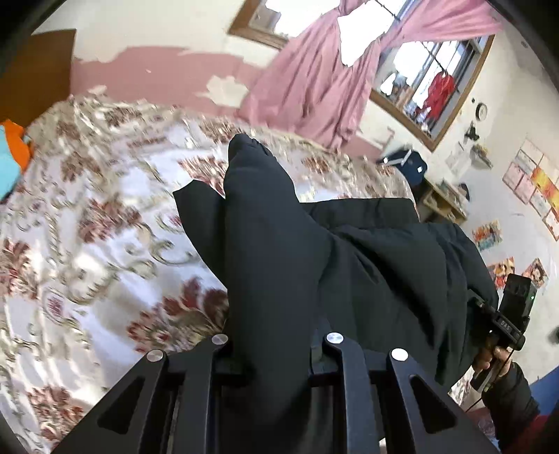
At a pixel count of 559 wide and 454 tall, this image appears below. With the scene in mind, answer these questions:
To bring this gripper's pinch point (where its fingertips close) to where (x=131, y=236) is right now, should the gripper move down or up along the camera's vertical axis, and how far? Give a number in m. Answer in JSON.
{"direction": "up", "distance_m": 0.045}

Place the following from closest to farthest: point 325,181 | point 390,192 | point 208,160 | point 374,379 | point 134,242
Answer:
point 374,379 → point 134,242 → point 208,160 → point 325,181 → point 390,192

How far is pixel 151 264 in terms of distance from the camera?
26.2cm

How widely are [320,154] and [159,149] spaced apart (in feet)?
2.724

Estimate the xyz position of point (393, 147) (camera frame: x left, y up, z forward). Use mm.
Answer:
(-881, 724, 1353)

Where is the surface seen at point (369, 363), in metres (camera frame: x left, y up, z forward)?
(-0.038, -0.049, 0.072)

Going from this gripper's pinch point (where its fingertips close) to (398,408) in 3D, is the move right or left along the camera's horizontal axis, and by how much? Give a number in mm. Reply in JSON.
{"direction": "right", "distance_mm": 40}

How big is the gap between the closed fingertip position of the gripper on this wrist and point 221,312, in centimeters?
16.6

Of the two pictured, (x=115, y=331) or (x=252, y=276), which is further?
(x=115, y=331)

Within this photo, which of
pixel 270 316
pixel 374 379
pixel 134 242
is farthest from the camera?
pixel 134 242

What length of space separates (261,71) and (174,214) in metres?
0.962

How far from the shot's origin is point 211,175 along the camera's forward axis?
47.0 centimetres

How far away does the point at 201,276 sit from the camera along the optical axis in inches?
11.32

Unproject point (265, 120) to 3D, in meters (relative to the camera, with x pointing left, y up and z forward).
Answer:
(0.066, 0.659, 1.024)

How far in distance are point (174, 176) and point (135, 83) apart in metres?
0.879

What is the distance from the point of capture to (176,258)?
11.33 inches

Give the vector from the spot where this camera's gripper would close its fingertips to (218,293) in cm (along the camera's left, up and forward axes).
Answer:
(8.0, -3.5, 15.2)

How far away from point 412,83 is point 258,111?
45.26 inches

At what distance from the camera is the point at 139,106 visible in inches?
24.09

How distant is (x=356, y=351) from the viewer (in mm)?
76

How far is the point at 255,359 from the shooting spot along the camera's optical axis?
0.284 ft

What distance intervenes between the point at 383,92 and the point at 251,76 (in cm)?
87.1

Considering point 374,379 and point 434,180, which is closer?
point 374,379

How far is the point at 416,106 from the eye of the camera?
112.1 cm

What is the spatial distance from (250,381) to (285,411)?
0.076ft

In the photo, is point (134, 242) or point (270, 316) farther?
point (134, 242)

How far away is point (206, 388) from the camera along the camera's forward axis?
5.8 cm
